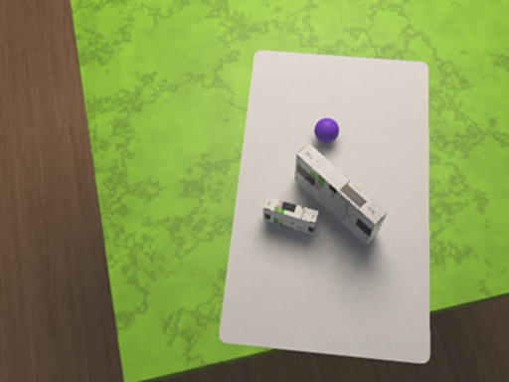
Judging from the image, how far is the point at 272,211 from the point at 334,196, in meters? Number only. 0.098
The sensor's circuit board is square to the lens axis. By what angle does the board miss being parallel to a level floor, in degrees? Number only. 23
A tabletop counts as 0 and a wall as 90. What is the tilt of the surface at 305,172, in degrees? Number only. 90
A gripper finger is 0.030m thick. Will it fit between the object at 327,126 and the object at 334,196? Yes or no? yes
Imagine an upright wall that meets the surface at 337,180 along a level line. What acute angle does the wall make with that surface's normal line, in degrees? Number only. 1
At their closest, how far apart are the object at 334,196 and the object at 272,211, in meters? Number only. 0.029
